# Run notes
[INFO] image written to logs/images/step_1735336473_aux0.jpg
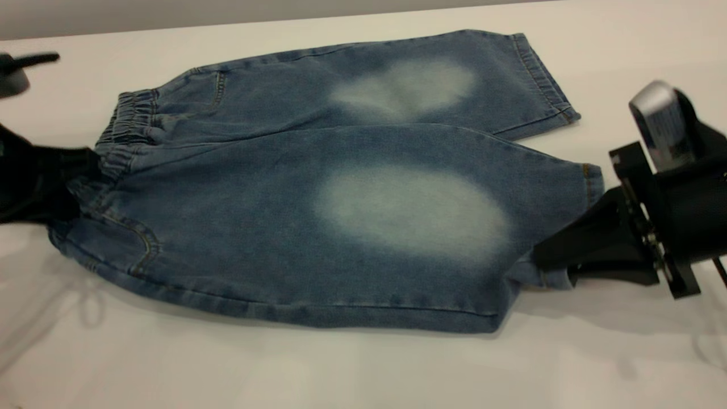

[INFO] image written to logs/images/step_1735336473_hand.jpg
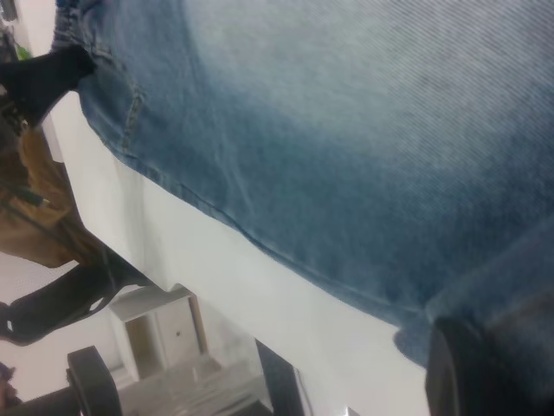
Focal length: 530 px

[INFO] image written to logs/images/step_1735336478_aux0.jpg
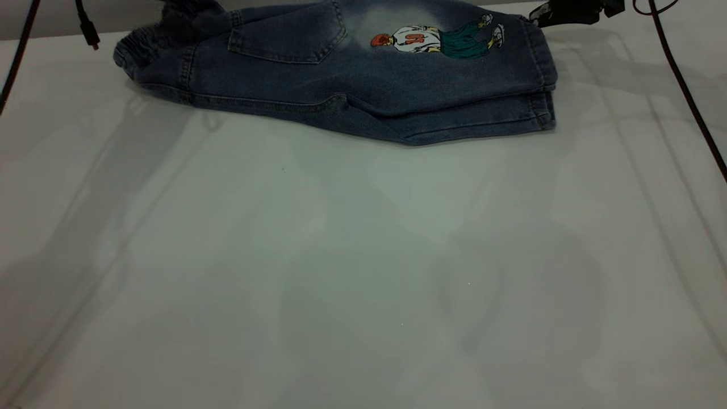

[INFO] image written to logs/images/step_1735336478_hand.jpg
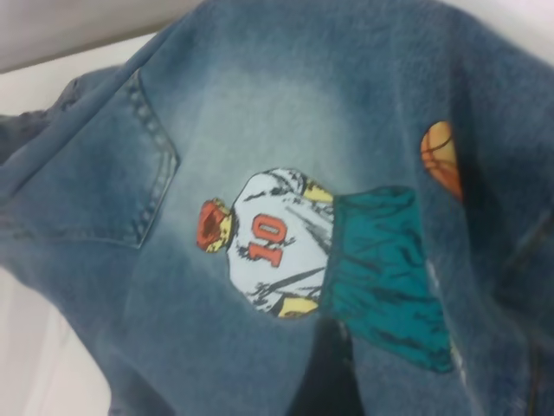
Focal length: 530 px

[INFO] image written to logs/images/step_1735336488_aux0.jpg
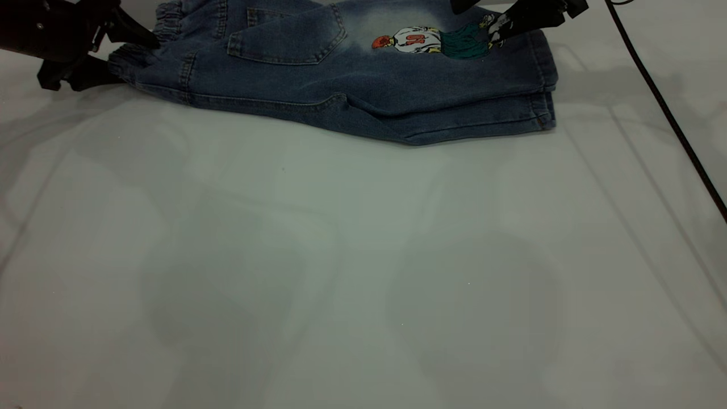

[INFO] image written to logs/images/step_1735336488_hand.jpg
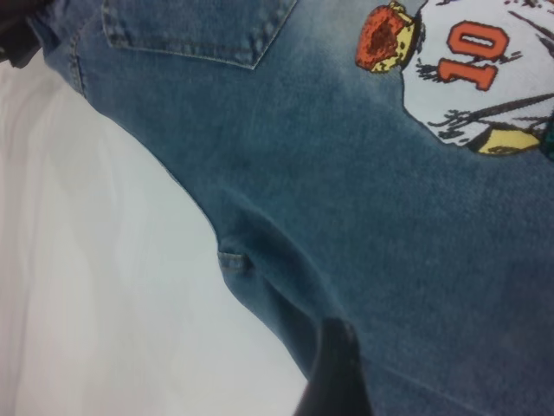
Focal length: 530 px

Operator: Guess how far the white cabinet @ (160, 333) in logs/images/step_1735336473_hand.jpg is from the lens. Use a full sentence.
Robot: In camera coordinates, the white cabinet @ (160, 333) in logs/images/step_1735336473_hand.jpg has a depth of 2269 mm.
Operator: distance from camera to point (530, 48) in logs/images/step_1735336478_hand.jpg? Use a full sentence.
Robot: The image puts point (530, 48) in logs/images/step_1735336478_hand.jpg at a depth of 226 mm.
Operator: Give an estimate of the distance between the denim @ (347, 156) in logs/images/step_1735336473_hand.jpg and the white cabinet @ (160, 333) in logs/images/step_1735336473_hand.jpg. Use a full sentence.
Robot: The vector from the denim @ (347, 156) in logs/images/step_1735336473_hand.jpg to the white cabinet @ (160, 333) in logs/images/step_1735336473_hand.jpg has a length of 2195 mm.
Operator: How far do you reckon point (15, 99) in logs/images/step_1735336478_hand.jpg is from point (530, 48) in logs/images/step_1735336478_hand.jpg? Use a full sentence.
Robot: Going straight from point (15, 99) in logs/images/step_1735336478_hand.jpg to point (530, 48) in logs/images/step_1735336478_hand.jpg covers 582 mm.
